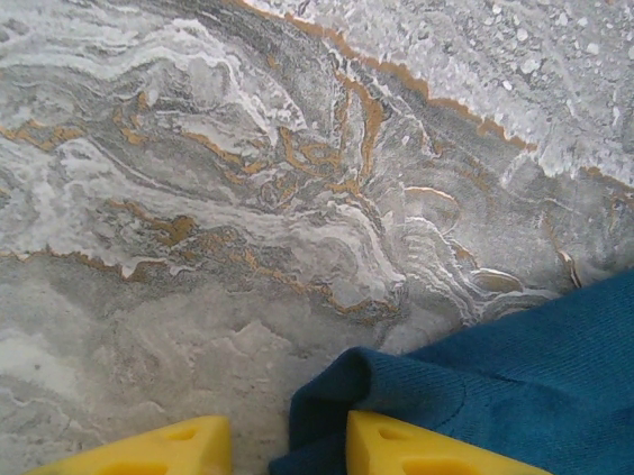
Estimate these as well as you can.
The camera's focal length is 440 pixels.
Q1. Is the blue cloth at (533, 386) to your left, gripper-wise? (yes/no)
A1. no

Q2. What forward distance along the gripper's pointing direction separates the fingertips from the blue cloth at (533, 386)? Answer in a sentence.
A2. Counting only the direction the gripper points, the blue cloth at (533, 386) is ahead of the jaw tips by 0.5 inches.

